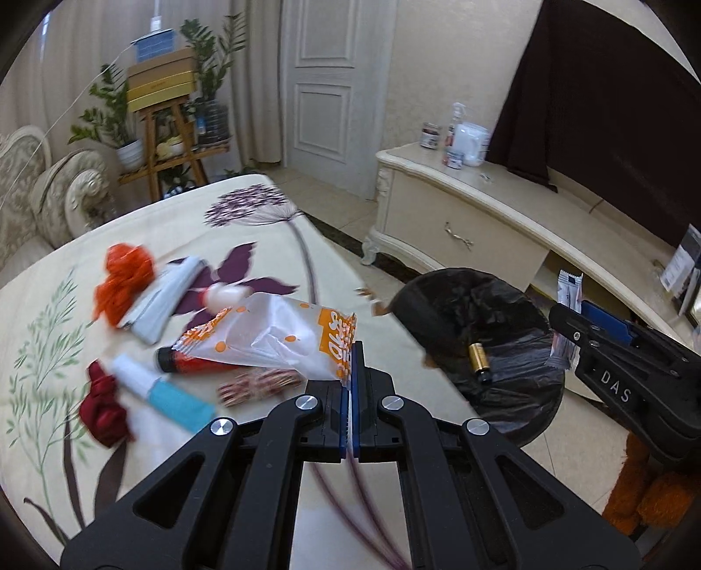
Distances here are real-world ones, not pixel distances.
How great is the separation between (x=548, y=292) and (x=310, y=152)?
5.680ft

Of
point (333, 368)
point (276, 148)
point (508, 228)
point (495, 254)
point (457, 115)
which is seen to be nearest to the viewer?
point (333, 368)

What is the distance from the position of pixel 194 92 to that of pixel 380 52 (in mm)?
966

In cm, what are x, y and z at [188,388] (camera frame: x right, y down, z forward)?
(-11.0, 7.1, 14.8)

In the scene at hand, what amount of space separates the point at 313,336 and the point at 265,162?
7.136ft

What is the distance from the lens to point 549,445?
0.623 meters

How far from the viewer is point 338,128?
5.002ft

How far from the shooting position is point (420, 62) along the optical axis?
0.991 m

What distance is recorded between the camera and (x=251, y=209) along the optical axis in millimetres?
309

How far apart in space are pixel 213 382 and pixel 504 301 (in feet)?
1.298

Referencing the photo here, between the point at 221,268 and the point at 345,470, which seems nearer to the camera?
the point at 345,470

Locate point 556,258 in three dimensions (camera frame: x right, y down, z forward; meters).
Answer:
(0.758, -0.092, 0.789)

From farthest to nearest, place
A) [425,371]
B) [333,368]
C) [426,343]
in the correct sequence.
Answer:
[426,343] > [425,371] > [333,368]

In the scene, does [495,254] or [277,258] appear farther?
[495,254]

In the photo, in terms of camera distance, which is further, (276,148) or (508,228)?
(276,148)

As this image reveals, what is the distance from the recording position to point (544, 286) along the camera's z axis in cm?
71.7

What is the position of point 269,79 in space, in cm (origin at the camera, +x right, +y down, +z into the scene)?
(-59.2, -147.0, 147.9)

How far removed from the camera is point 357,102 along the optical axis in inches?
52.39

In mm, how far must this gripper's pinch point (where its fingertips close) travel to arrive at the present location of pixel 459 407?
87

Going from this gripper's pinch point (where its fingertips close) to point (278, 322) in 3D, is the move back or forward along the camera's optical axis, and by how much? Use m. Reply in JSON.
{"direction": "back", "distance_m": 0.022}

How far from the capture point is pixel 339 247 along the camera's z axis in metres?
1.303

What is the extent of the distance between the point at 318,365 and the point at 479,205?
772mm

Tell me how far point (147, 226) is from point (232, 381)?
0.277 m

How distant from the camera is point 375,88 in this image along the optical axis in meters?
1.213

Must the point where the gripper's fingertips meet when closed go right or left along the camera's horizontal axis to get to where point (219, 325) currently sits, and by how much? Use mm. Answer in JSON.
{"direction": "left", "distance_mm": 55}

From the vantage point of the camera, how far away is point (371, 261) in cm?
120.1

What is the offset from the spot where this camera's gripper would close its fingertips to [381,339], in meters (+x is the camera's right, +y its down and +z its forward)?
(0.022, 0.004, 0.057)
